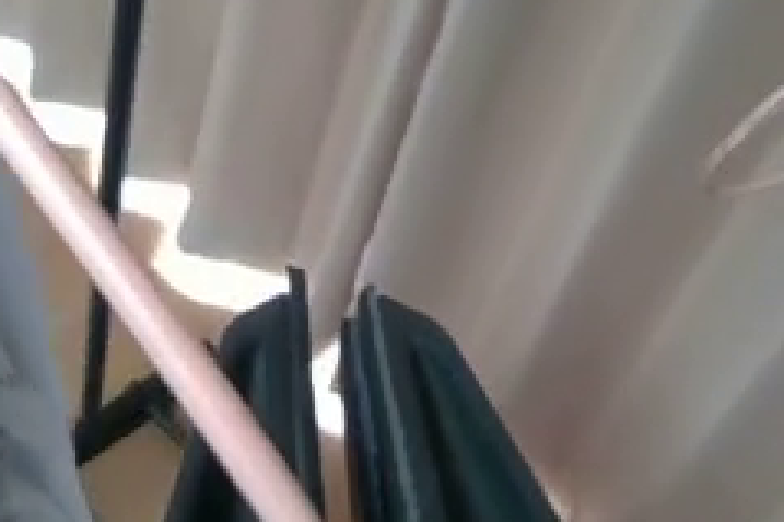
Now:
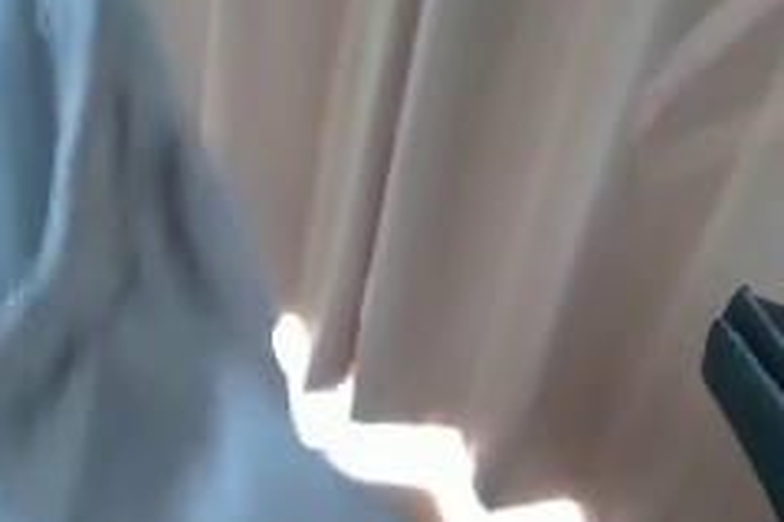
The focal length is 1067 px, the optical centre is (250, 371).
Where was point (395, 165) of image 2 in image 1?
[411, 137]
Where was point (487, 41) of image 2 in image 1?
[522, 21]
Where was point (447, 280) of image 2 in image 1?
[450, 258]
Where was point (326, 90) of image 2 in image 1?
[349, 51]
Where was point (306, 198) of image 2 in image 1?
[316, 159]
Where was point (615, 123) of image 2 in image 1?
[642, 121]
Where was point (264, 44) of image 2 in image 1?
out of view
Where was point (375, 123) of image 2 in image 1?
[396, 91]
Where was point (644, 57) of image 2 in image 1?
[682, 58]
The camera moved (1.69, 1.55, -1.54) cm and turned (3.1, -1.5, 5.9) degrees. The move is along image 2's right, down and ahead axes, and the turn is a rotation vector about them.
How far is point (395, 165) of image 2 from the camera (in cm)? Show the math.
In image 1: (411, 137)
Lens distortion: small
Without the rotation = (411, 137) rotated by (-3.1, 1.5, -5.9) degrees = (416, 179)
Parallax in x = 416 - 395 = 21 px
Pixels from centre = 416 - 250 = 166 px
Depth = (focal length * move right - pixels from centre * move ahead) / parallax = (1067 * 1.69 - 166 * (-1.54)) / 21 = (1803.23 - (-255.64)) / 21 = 2058.87 / 21 = 98.0 cm
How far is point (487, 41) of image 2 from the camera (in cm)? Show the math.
In image 1: (522, 21)
Lens distortion: small
Without the rotation = (522, 21) rotated by (-3.1, 1.5, -5.9) degrees = (513, 55)
Parallax in x = 513 - 487 = 26 px
Pixels from centre = 513 - 250 = 263 px
Depth = (focal length * move right - pixels from centre * move ahead) / parallax = (1067 * 1.69 - 263 * (-1.54)) / 26 = (1803.23 - (-405.02)) / 26 = 2208.25 / 26 = 84.9 cm
